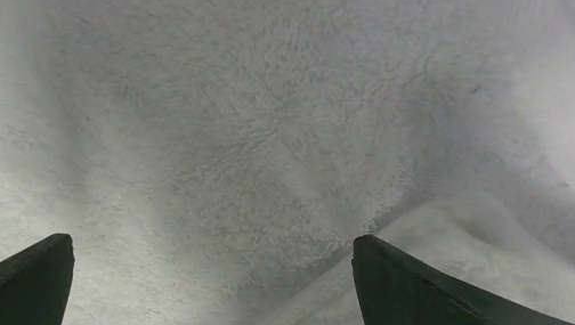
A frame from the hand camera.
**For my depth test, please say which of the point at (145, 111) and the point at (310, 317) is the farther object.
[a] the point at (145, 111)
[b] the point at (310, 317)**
b

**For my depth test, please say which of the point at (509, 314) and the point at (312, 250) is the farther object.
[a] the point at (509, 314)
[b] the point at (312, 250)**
b

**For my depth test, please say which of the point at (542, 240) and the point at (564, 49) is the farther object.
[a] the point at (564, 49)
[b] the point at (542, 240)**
b

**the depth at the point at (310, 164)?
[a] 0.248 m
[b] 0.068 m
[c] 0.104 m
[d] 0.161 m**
d

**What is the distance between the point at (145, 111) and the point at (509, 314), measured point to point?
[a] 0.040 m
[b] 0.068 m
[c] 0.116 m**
c

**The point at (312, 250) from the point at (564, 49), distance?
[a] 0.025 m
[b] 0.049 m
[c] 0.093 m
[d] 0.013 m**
c

